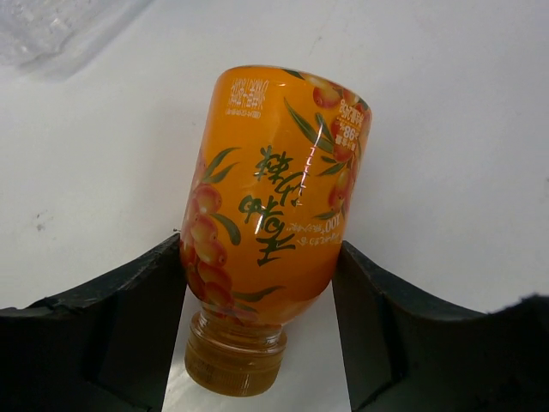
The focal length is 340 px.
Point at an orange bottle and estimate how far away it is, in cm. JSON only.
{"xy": [285, 139], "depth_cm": 10.7}
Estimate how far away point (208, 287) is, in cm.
11.5
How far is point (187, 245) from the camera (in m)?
0.119
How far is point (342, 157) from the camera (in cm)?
11.4
